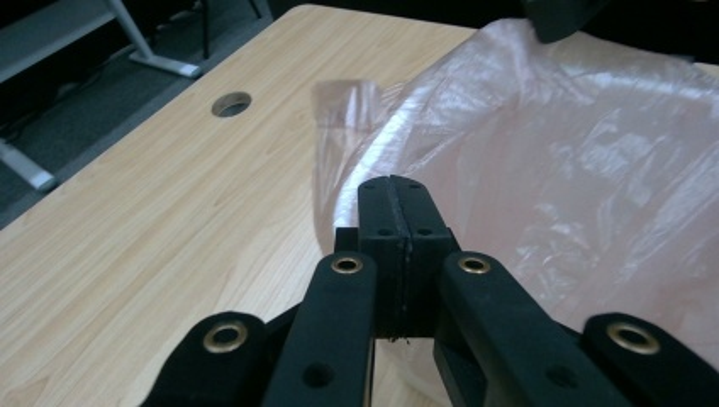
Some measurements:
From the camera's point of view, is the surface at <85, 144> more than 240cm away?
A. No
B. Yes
A. No
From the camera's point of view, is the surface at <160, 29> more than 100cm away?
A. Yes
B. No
A. Yes
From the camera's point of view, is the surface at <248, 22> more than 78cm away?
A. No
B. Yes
B. Yes
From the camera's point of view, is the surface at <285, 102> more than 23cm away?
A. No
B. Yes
B. Yes
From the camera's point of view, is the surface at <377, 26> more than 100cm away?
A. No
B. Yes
A. No
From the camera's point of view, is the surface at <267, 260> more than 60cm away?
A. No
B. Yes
A. No
